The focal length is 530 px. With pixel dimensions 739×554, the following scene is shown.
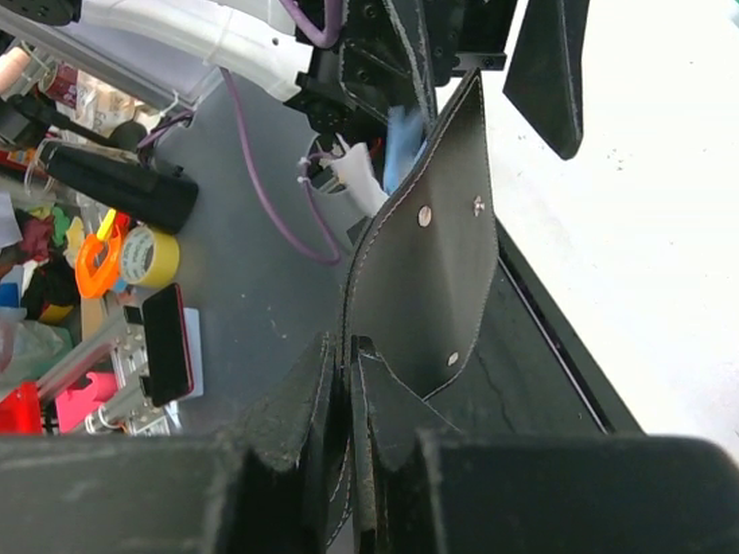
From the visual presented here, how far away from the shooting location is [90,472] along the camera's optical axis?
1.24 inches

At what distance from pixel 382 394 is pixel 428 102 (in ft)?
0.502

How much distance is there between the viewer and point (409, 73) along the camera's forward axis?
0.244m

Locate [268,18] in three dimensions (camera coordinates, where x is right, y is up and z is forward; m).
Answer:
(-0.074, 0.189, 0.382)

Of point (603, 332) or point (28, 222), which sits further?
point (28, 222)

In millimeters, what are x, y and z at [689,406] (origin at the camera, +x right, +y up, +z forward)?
(256, -104, 428)

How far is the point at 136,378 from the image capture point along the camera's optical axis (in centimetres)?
74.9

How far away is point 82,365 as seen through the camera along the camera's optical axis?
2.746ft

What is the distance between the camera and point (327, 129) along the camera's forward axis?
1.864 ft

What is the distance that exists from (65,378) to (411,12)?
86.8 centimetres

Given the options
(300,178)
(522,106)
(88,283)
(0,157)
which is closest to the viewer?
(522,106)

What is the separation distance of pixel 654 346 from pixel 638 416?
0.060 metres

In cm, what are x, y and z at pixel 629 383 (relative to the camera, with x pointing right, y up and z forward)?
(22.0, -9.1, 45.3)

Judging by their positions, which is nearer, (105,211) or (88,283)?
(88,283)

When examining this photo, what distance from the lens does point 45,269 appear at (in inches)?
86.90

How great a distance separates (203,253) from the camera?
0.759 meters

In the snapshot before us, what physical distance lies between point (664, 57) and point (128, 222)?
0.736 meters

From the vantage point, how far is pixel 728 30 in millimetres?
462

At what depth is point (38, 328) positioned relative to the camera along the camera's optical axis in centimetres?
212.4

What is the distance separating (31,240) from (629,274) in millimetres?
2583

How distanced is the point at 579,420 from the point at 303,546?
18.10 inches

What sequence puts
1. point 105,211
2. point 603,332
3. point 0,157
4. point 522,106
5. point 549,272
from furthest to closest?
point 0,157 → point 105,211 → point 549,272 → point 603,332 → point 522,106

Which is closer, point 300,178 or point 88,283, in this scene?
point 300,178
